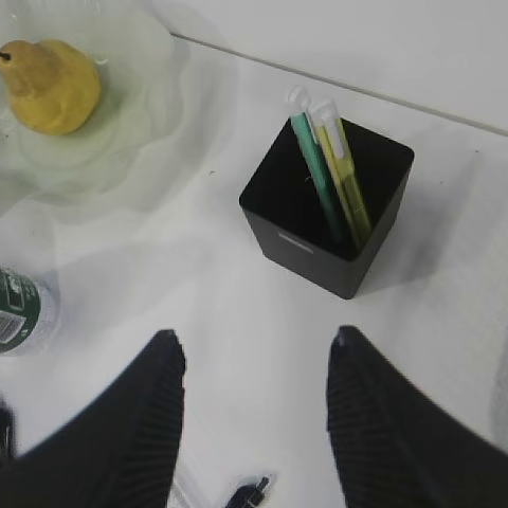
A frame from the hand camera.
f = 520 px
width check, the yellow pear at (53, 84) vs 0.04 m: is it wider
Reply YES or NO.
YES.
Let me know the depth of the holder at (278, 200). No need to be exact. Answer in a sentence.
It's roughly 0.33 m from the lens.
